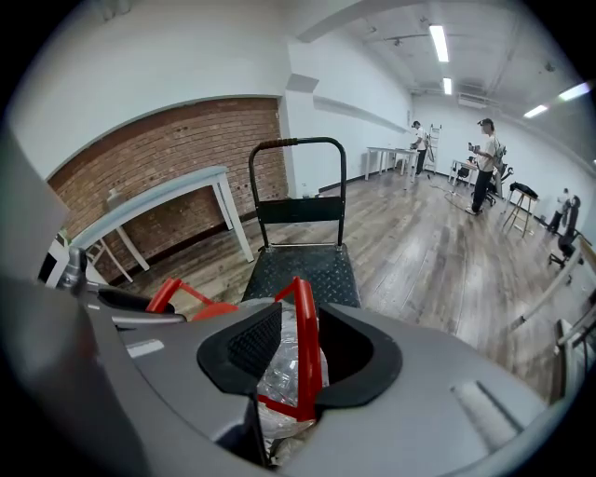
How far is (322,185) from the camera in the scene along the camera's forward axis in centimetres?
218.5

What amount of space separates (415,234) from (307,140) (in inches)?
51.08

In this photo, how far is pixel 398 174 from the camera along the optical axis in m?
3.123

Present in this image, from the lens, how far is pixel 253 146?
1.332 meters

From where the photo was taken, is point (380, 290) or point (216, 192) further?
point (216, 192)

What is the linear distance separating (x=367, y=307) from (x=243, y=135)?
5.952ft

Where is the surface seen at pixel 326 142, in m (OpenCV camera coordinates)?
(0.123, -0.435, 0.570)

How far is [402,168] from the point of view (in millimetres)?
3096

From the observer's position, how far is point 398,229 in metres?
1.218

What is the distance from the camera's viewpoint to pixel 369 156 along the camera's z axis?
243.8 cm

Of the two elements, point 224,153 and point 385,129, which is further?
point 385,129

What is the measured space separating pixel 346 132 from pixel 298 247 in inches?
90.97

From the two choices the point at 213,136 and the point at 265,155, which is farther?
the point at 265,155

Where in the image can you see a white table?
(166, 193)

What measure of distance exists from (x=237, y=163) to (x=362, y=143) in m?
2.444

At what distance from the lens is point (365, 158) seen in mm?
2612

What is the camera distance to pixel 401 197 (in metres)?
1.881

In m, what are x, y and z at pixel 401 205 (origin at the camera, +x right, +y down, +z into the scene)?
(1.400, -0.417, 1.646)
